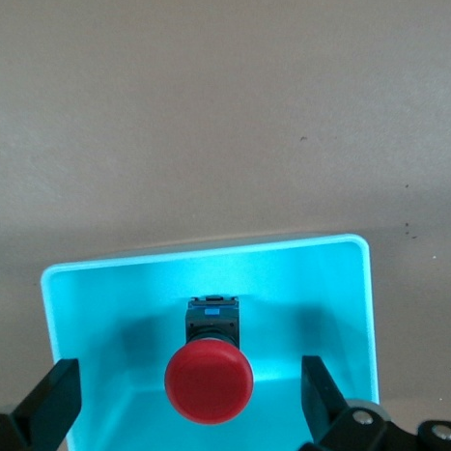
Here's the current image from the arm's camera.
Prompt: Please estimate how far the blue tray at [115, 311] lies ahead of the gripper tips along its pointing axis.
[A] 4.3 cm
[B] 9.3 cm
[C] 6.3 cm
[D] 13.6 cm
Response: [C] 6.3 cm

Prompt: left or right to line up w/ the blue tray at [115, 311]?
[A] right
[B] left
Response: [B] left

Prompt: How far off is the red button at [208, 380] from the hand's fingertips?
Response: 1.1 cm

